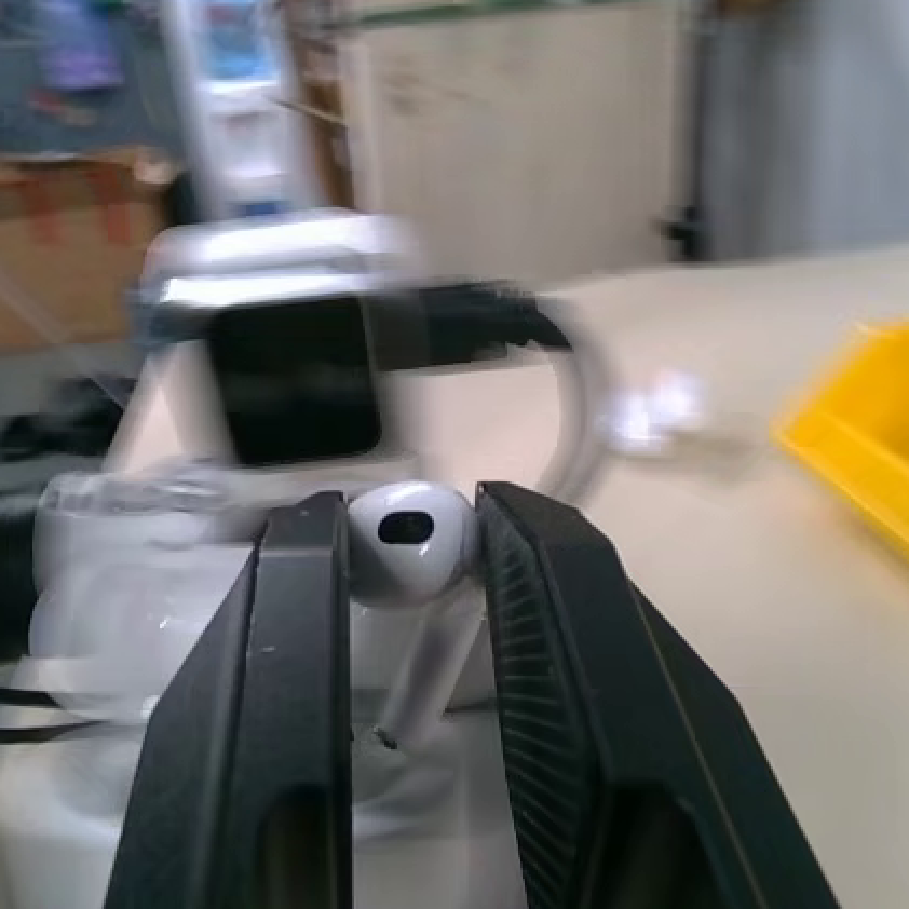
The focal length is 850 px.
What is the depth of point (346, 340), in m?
0.162
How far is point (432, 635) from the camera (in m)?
0.106
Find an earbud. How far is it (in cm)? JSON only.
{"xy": [415, 534], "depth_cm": 9.9}
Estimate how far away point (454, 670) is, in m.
0.112
